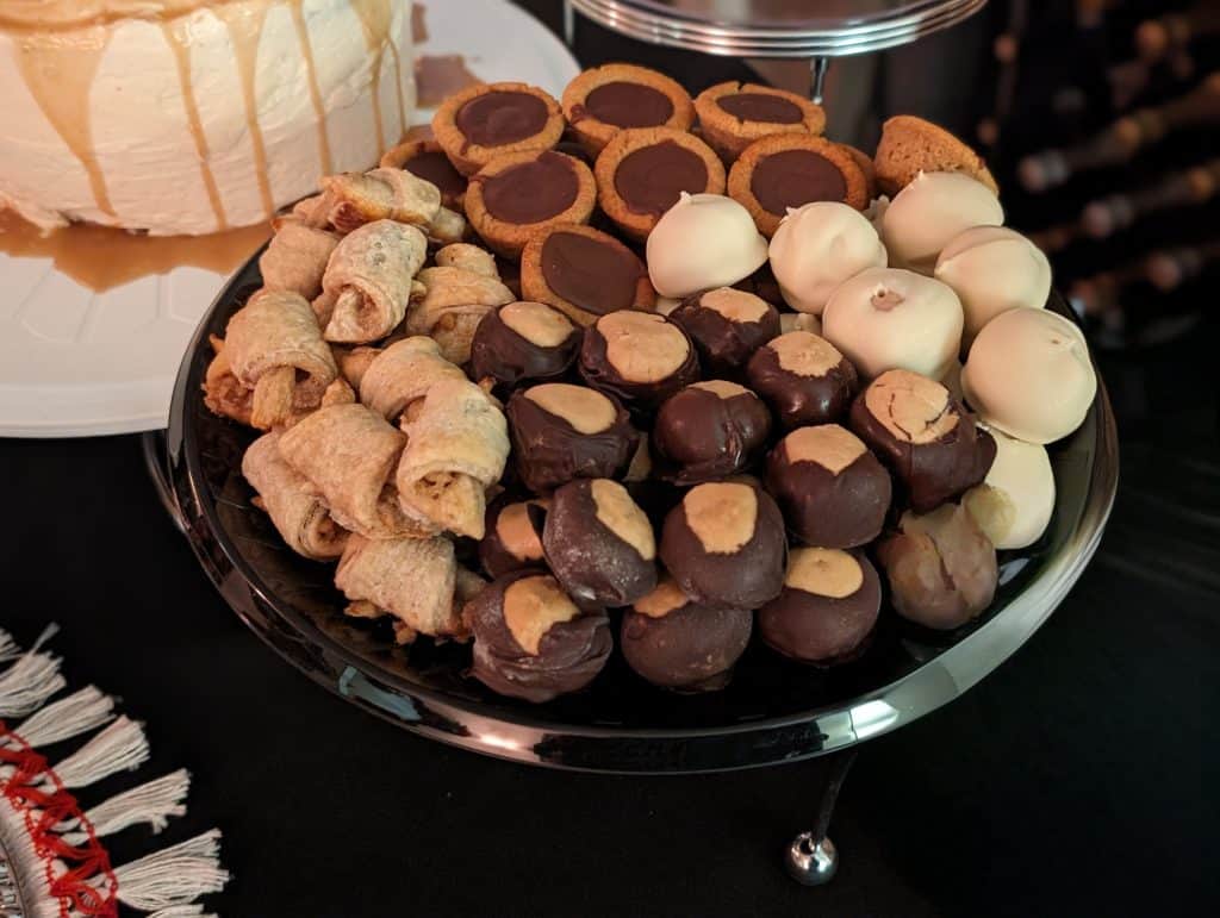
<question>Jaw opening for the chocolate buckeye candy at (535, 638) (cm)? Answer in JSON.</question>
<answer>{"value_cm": 3.8}</answer>
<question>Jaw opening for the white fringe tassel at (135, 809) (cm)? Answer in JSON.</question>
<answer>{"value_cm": 1.6}</answer>
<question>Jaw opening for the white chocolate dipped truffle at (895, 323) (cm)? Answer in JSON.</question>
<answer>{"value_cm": 3.9}</answer>
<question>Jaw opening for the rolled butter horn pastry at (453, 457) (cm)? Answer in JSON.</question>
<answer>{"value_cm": 2.6}</answer>
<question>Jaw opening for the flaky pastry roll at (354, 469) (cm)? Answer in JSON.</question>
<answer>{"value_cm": 2.7}</answer>
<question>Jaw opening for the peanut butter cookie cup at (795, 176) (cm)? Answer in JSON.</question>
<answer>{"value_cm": 4.3}</answer>
